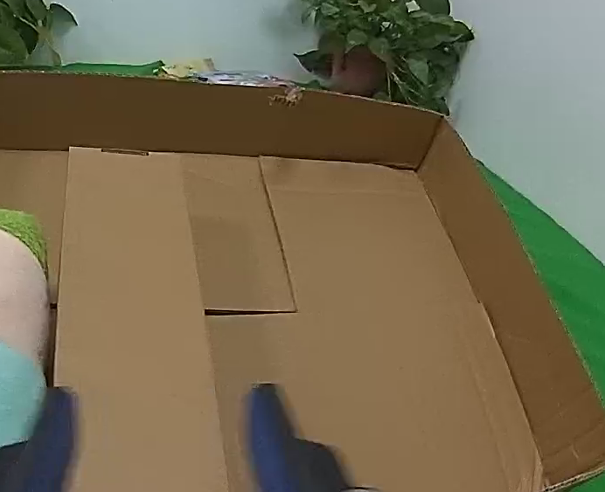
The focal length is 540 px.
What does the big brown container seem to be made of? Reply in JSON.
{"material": "cardboard"}
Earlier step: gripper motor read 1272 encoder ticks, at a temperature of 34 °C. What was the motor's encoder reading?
The motor's encoder read 1272 ticks.
Let me know the depth of the spot @ (142,351).
25.5cm
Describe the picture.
Dark blue gripper fingers reach over a wide, open cardboard box with a pale, green and turquoise object at its left, and leafy plants and green cloth lie beyond it.
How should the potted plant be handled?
Hold the pot, not the leaves.
